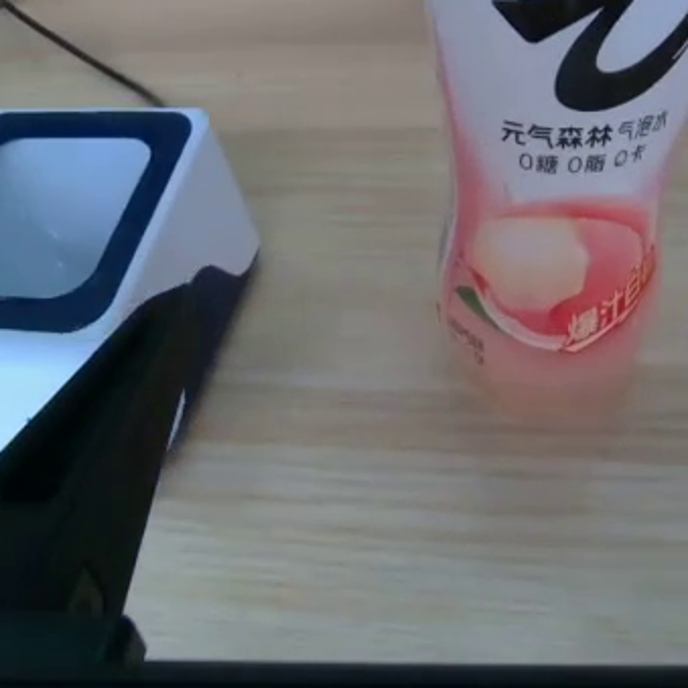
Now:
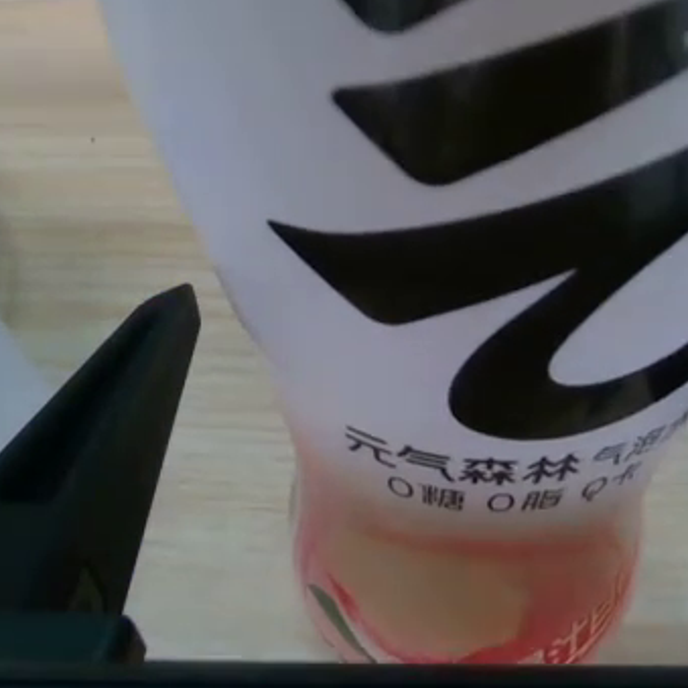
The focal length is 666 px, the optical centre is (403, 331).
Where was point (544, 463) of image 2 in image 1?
[595, 131]
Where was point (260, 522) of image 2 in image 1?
[403, 308]
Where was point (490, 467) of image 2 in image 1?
[570, 134]
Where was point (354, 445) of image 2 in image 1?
[505, 135]
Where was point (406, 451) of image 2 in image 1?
[532, 129]
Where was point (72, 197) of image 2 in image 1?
[232, 115]
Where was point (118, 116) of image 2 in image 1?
[257, 55]
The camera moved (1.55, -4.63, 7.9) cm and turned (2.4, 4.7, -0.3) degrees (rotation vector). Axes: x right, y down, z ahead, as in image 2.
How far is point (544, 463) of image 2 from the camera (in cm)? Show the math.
Match in image 1: (595, 131)
Lens distortion: small
With the camera's turn undone = (595, 131) rotated by (-2.4, -4.7, 0.3) degrees = (536, 166)
Disparity in y = 166 - 463 = -297 px
Pixels from centre = 166 - 331 = -165 px
Depth = (focal length * move down - pixels from centre * move ahead) / disparity = (666 * (-4.63) - (-165) * 7.9) / (-297) = (-3083.58 - (-1303.5)) / (-297) = -1780.08 / (-297) = 6.0 cm
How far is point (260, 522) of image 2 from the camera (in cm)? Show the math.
Match in image 1: (403, 308)
Lens distortion: small
With the camera's turn undone = (403, 308) rotated by (-2.4, -4.7, 0.3) degrees = (348, 336)
Disparity in y = 336 - 522 = -186 px
Pixels from centre = 336 - 331 = 5 px
Depth = (focal length * move down - pixels from centre * move ahead) / disparity = (666 * (-4.63) - 5 * 7.9) / (-186) = (-3083.58 - 39.5) / (-186) = -3123.08 / (-186) = 16.8 cm
